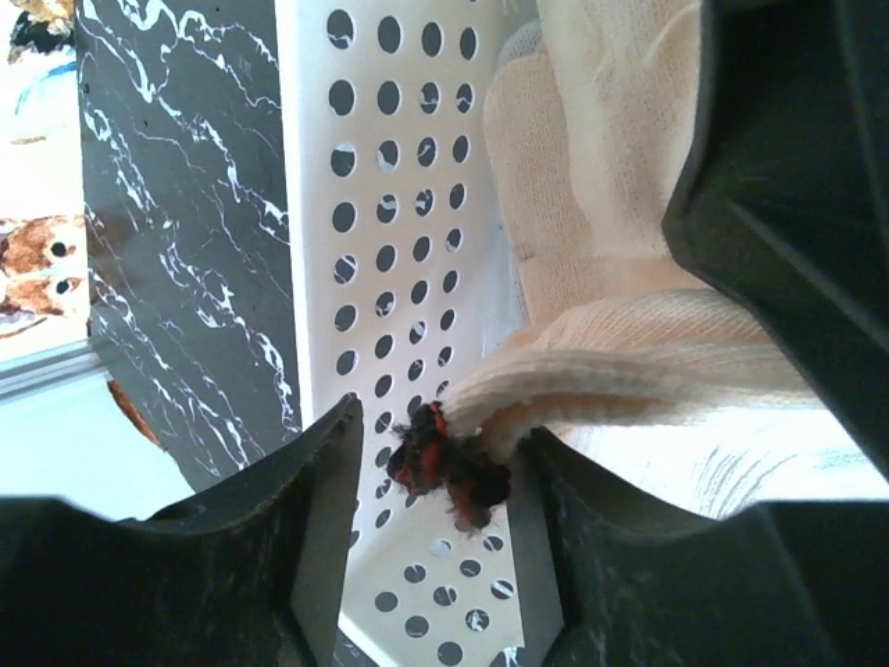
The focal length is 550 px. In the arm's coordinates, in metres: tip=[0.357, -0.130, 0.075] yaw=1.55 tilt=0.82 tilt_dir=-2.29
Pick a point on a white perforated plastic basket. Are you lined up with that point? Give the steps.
White perforated plastic basket: at (403, 271)
Going straight down, the gripper lands at: (553, 335)
Offset right in the image ~ -0.028 m
Offset up in the image ~ 0.029 m
Image right, in the arm's axes = (cos(yaw), sin(yaw)) = (cos(1.55), sin(1.55)) = (0.021, 1.000)
Image up, in the arm's axes = (-sin(yaw), cos(yaw)) = (-1.000, 0.021)
Move = offset right * image right + offset up * image up = -0.028 * (0.021, 1.000) + 0.029 * (-1.000, 0.021) = (-0.030, -0.027) m
Target = tip + move = (0.357, -0.130) + (-0.030, -0.027) = (0.327, -0.157) m
Length of the move = sqrt((-0.030)**2 + (-0.027)**2) = 0.040 m
Lined up (within 0.02 m)? 0.040 >= 0.02, so no
